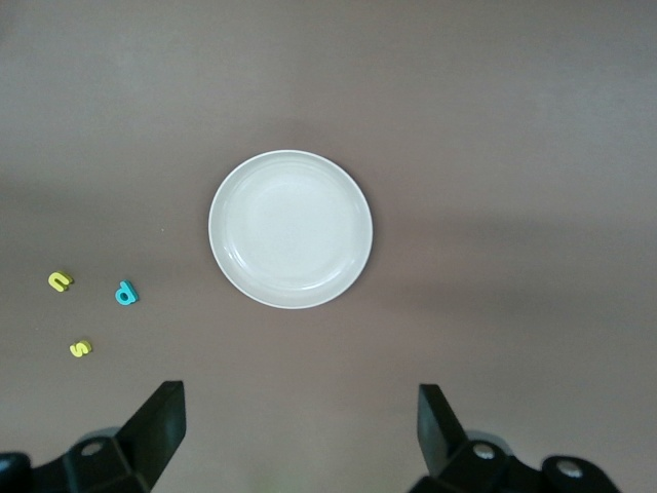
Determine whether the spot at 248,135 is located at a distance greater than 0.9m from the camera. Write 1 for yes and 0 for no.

0

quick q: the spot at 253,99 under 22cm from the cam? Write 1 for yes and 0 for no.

0

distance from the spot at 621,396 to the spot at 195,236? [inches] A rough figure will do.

It's about 25in.

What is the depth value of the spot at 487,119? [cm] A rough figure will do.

Close to 46cm.

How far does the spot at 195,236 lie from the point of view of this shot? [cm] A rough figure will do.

52cm or so.

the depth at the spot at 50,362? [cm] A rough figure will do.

That's 58cm.

